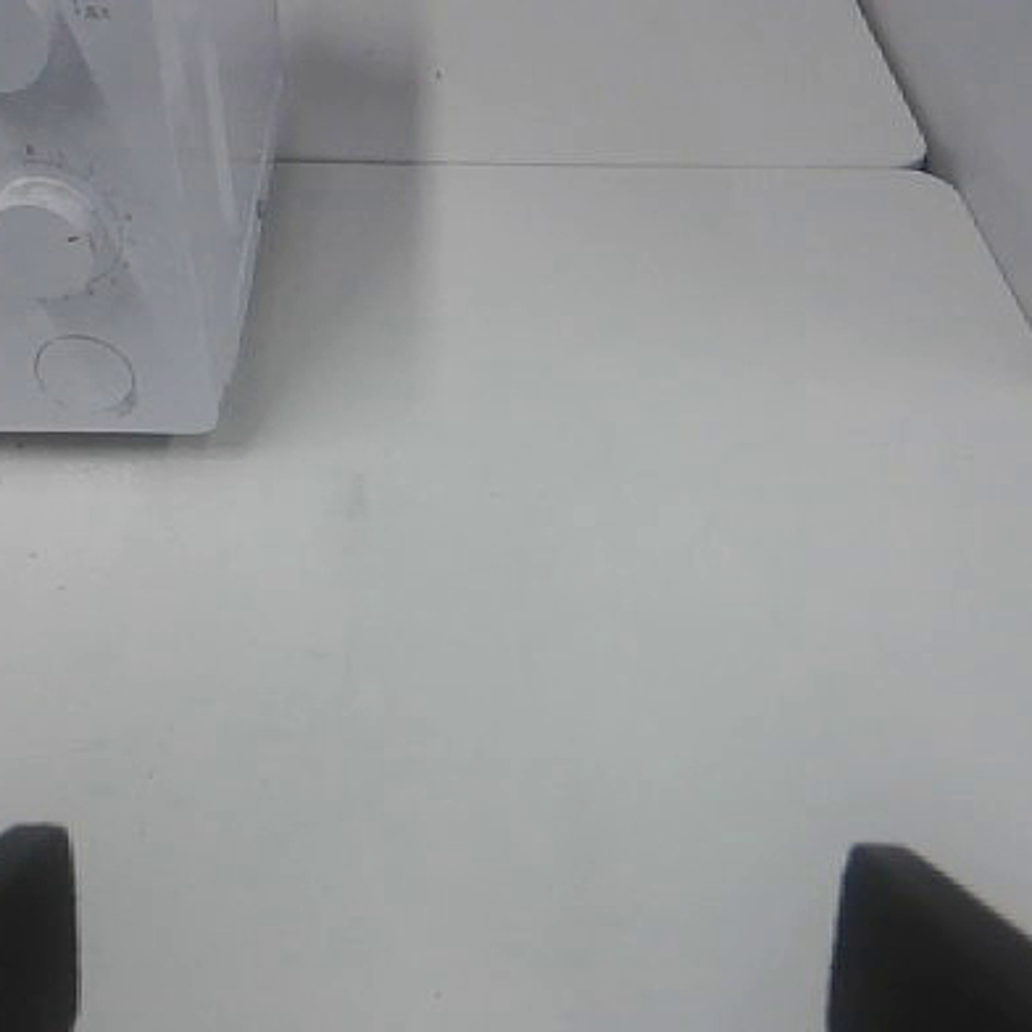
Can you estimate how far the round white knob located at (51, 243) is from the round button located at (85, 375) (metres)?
0.066 meters
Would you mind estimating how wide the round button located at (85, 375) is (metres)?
0.035 meters
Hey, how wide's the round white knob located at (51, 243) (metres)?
0.039 meters
